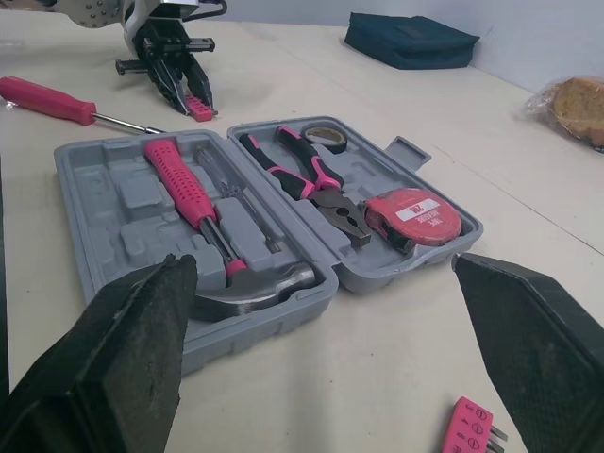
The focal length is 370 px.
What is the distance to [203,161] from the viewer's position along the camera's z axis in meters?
0.287

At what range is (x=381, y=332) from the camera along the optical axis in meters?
0.201

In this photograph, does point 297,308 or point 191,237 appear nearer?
point 297,308

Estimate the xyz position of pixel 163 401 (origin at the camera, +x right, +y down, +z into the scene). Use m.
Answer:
(-0.027, 0.034, 0.072)

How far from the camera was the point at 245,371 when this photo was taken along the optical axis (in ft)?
0.573

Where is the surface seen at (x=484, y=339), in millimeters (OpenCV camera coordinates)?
(42, 26, 85)

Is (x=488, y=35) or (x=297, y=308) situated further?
(x=488, y=35)

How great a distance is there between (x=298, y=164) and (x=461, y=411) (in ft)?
0.694

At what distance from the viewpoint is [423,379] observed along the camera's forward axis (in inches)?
7.15

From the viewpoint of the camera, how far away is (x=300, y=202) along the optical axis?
0.252m

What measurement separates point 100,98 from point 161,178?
178 millimetres

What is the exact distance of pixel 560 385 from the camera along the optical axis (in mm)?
61

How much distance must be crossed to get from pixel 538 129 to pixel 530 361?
52.7 centimetres

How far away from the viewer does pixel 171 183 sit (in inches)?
9.89

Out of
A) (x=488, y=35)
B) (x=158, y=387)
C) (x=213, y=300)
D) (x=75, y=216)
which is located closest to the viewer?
(x=158, y=387)

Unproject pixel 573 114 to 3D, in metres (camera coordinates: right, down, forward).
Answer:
(0.374, -0.157, 0.514)

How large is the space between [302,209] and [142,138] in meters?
0.139

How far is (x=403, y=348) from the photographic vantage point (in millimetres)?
194

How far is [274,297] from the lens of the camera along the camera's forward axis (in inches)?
7.35

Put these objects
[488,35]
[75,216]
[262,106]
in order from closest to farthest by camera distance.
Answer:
[75,216], [262,106], [488,35]

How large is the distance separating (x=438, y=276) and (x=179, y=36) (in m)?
0.352

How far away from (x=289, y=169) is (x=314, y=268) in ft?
0.395

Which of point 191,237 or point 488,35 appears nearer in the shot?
point 191,237
